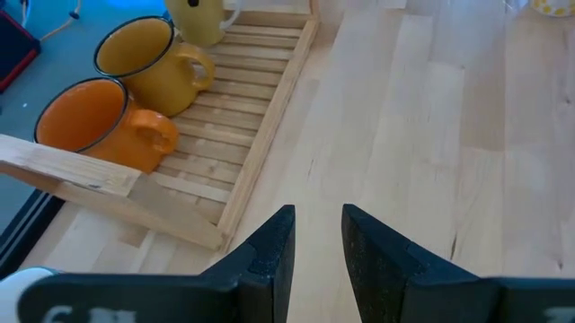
Question: From the camera's view, which way would the handle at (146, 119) have to be slid to move it away from the gripper, left or right?
Answer: left

Question: Moving the handle the least distance sideways to touch a side border, which border, right or left, would it touch?
Answer: left

Question: Suppose someone nudged the amber-yellow mug at (140, 57) closer to the gripper. In the camera's view, would it shift right or left?
Answer: right

Question: Which side of the amber-yellow mug at (140, 57) is its near side to the gripper, right or left, as the camera sees it?
Answer: right

